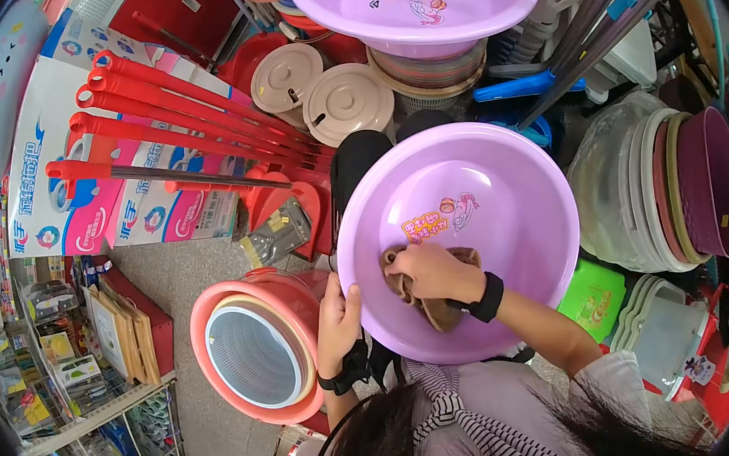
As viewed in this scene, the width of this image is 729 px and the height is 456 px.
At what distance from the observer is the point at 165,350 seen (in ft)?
3.141

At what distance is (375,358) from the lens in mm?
469

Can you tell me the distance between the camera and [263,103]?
64.7cm

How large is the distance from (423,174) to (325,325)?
0.261 metres

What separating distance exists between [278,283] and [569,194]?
1.928 feet

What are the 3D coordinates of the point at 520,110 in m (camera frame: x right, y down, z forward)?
(0.456, -0.337, 0.654)

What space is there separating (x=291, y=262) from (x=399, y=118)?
57.7 centimetres

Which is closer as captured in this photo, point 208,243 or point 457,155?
point 457,155

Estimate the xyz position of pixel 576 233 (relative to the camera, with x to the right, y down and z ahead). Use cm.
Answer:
(28.1, 1.0, 28.5)

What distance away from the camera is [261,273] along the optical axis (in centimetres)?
60.3

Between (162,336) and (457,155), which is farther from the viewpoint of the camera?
(162,336)

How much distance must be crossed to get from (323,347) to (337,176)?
0.296m

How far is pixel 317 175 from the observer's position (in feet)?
2.735

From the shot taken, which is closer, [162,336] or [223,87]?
[223,87]

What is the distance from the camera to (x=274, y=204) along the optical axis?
88.1 centimetres

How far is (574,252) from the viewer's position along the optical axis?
290 millimetres

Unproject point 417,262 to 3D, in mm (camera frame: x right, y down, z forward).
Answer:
(68, 44, 344)

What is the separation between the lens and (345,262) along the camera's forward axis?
0.333 meters

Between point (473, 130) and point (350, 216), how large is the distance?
173mm

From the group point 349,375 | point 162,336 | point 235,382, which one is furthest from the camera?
point 162,336

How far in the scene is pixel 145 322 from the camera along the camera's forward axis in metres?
0.820

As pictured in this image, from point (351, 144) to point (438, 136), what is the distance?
0.220m

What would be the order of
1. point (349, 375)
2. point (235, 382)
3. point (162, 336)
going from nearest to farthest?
point (349, 375)
point (235, 382)
point (162, 336)
